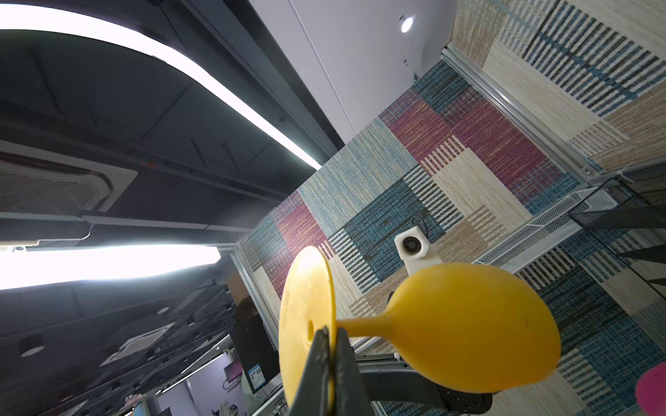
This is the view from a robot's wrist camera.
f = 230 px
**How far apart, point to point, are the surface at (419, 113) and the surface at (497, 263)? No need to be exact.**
approximately 49 cm

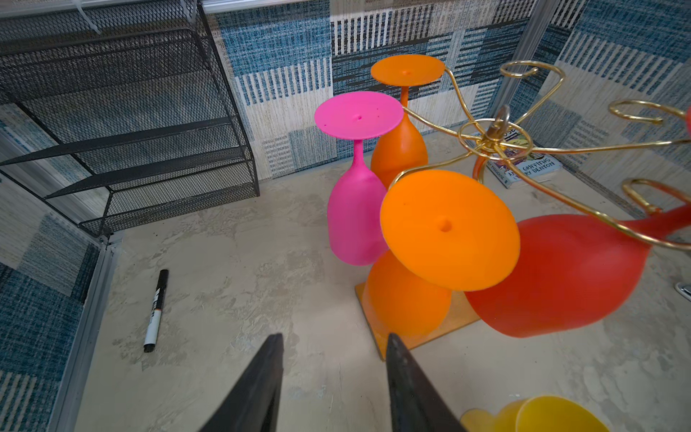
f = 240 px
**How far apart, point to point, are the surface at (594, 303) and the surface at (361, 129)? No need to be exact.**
approximately 21 cm

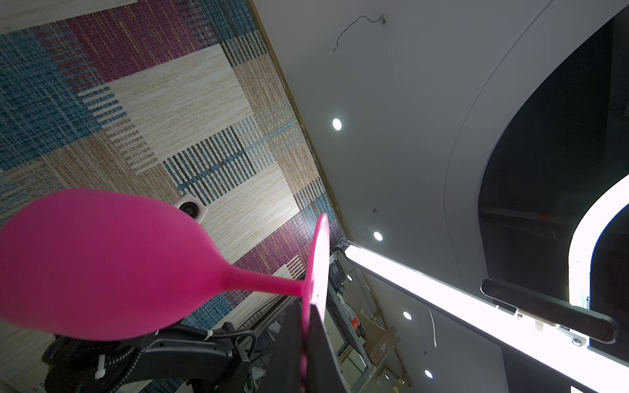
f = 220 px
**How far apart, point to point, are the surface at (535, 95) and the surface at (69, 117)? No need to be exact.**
approximately 188 cm

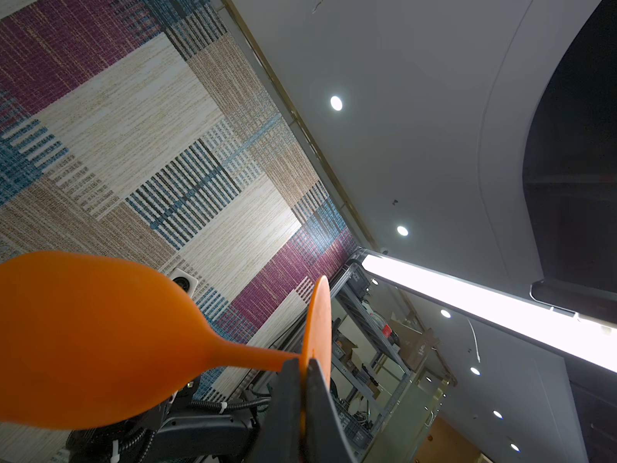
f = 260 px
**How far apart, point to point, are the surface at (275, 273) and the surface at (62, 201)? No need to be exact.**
approximately 52 cm

